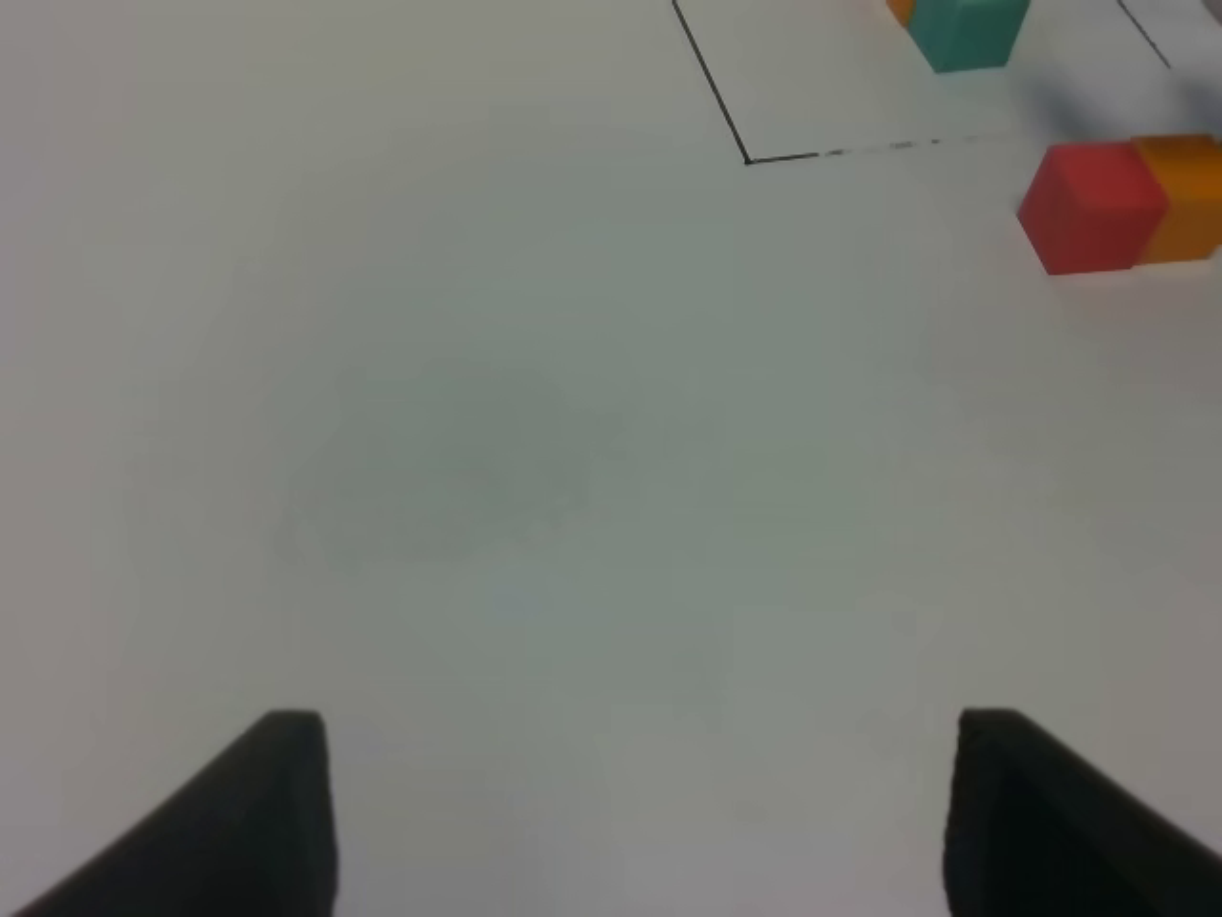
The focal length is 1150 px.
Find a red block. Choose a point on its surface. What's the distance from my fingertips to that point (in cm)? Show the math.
Where the fingertips would meet: pixel (653, 748), depth ≈ 12.4 cm
Red block: pixel (1093, 209), depth ≈ 46.8 cm
Forward = object depth - fingertip depth = 46.8 - 12.4 = 34.4 cm
Right of the fingertips ≈ 18.6 cm
Down from the fingertips ≈ -13.3 cm
Distance = √(forward² + right² + down²) = √(34.4² + 18.6² + (-13.3)²) = 41.3 cm
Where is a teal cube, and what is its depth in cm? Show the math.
Position in the image: (957, 33)
Edges: (911, 36), (1016, 36)
Size in pixels = 1016 - 911 = 105 px
Physical size ≈ 5.1 cm
Depth = focal length · physical size / size in pixels = 1150 · 5.1 / 105 = 55.9 cm
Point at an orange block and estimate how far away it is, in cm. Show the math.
Position in the image: (1186, 163)
Edges: (1176, 135), (1182, 260)
Size in pixels = √((1182 - 1176)² + (260 - 135)²) = 125 px
Physical size ≈ 5.2 cm
Depth = focal length · physical size / size in pixels = 1150 · 5.2 / 125 = 47.8 cm
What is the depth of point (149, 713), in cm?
35.4
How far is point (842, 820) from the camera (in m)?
0.349
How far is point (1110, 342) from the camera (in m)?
0.474
